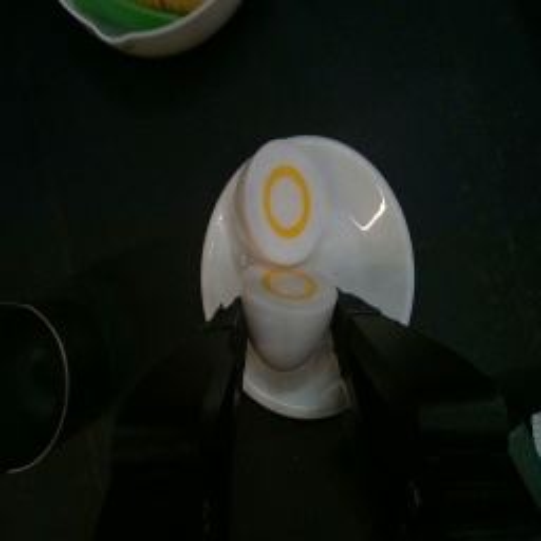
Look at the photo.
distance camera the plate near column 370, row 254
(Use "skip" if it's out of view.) ~14.7 cm
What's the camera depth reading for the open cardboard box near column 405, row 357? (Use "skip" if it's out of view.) skip
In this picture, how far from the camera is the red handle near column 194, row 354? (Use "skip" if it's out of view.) skip
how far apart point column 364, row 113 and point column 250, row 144 ~5.7 cm
